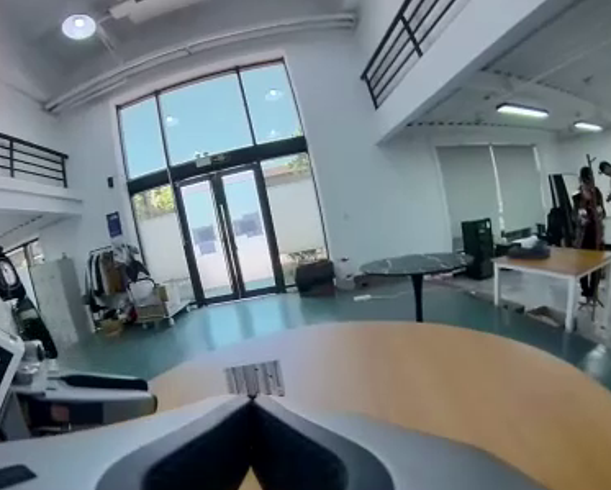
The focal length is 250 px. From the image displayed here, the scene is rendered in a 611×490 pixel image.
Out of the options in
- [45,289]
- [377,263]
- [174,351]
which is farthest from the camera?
[45,289]

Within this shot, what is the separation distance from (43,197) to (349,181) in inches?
194.77

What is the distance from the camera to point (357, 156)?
4058 millimetres

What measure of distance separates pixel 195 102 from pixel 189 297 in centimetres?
354.4

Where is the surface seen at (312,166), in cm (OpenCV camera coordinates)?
(12.9, -131.0, 413.8)

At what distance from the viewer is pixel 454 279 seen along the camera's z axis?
380.2cm

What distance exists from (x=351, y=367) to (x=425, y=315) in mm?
2507

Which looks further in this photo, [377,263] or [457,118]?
[457,118]

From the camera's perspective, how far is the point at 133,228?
12.213 feet

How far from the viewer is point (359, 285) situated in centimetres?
389.1

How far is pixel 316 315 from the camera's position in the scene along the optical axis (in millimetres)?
2955

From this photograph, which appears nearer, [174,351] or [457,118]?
[174,351]

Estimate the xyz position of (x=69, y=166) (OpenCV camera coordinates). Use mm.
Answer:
(-4288, -1670, 3313)

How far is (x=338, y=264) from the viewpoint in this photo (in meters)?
3.884

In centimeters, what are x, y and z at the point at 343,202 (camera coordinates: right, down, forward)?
(61.0, -68.6, 405.6)

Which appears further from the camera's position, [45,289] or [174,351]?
[45,289]

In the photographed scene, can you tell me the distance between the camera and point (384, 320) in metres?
2.543

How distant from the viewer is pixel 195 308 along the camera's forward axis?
3883 millimetres

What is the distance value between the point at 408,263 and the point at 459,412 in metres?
1.445

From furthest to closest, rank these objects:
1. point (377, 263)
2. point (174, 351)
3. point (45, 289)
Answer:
point (45, 289)
point (174, 351)
point (377, 263)

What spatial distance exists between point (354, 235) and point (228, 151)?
99.17 inches

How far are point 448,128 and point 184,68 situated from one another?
15.603ft

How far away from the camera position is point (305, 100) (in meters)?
3.931
